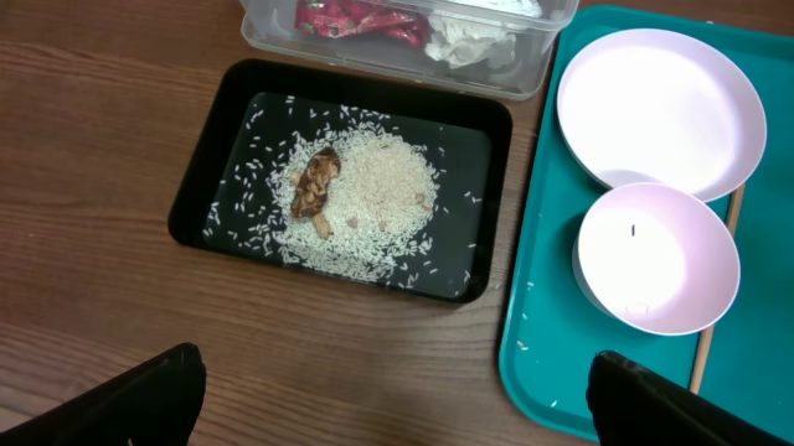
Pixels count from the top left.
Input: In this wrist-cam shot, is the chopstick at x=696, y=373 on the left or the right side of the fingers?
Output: right
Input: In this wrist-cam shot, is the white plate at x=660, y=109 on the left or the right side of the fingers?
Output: right
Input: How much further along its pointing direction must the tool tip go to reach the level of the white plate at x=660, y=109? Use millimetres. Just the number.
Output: 326
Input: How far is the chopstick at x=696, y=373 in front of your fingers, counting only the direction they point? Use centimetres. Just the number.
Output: 16.6
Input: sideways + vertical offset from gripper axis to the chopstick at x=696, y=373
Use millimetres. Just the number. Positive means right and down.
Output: [241, 178]
